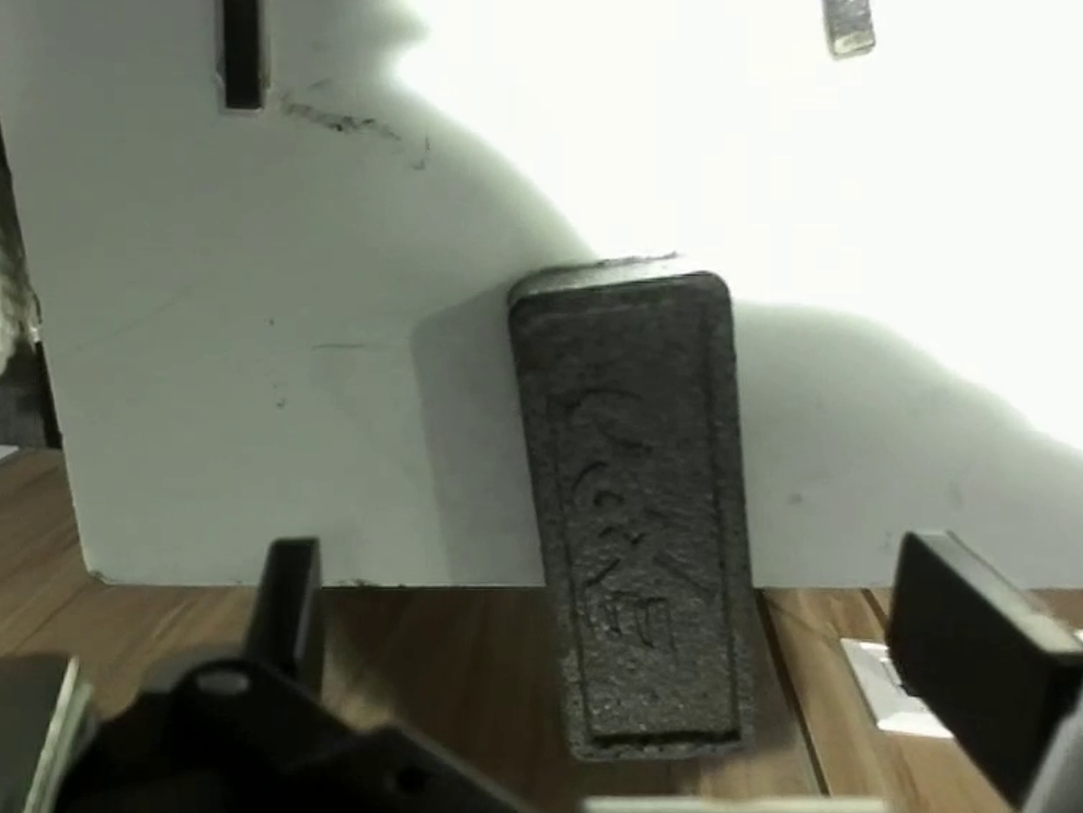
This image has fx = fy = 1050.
How far into the scene is the dark grey rectangular block at pixel x=634, y=509, counting from the camera in centimetres? Round it. Format: JSON Answer: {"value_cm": 26}
The dark grey rectangular block at pixel x=634, y=509: how wide in centimetres? Round it. Format: JSON Answer: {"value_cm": 5}
Can u tell how long the dark grey rectangular block at pixel x=634, y=509 is
(in centimetres) Round it. Format: JSON Answer: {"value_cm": 13}
What's the distance from my viewpoint to the white tabletop at pixel x=253, y=378 in centimetres? Round it. Format: JSON Answer: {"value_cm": 29}
